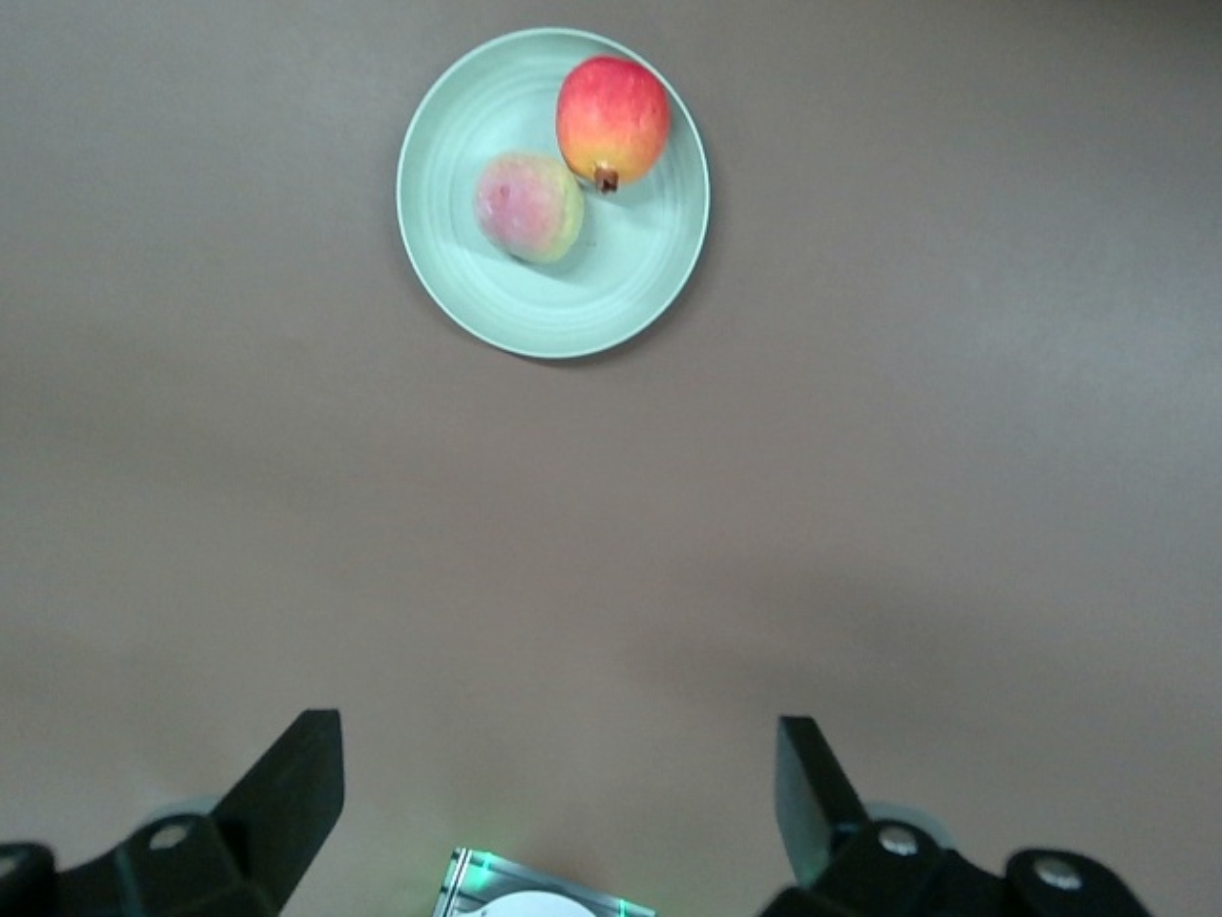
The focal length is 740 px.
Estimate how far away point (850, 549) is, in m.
0.590
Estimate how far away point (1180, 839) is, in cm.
61.6
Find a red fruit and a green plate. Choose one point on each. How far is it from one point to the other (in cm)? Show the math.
Red fruit: at (613, 109), depth ≈ 47.1 cm
Green plate: at (575, 306), depth ≈ 56.1 cm
Difference in the image plane ≈ 11.2 cm
Depth difference = 56.1 - 47.1 = 9.0 cm
Total distance = sqrt(difference in the image plane^2 + depth difference^2) = sqrt(11.2^2 + 9.0^2) = 14.4 cm
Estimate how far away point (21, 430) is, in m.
0.617
